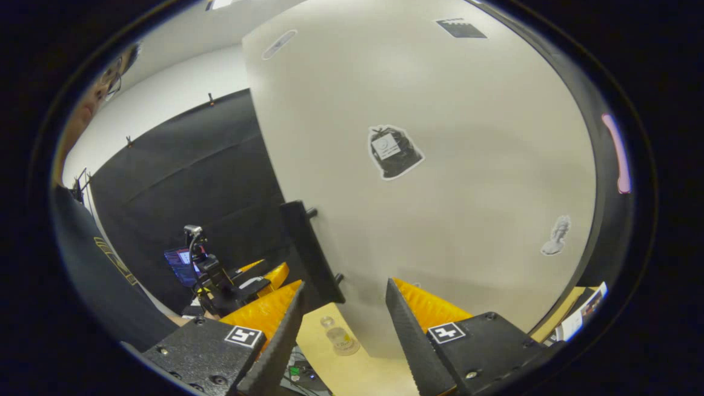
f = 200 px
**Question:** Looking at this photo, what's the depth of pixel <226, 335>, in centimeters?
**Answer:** That's 4.8cm.

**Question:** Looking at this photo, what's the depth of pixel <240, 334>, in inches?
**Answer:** The depth is 2.0in.

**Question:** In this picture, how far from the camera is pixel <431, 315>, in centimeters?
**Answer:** It's roughly 7.9cm from the lens.

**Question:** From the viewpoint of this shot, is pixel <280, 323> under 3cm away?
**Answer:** No.

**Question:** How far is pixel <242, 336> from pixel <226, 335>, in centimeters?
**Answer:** approx 0.8cm

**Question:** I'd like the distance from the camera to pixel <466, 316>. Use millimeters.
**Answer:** Depth: 72mm.

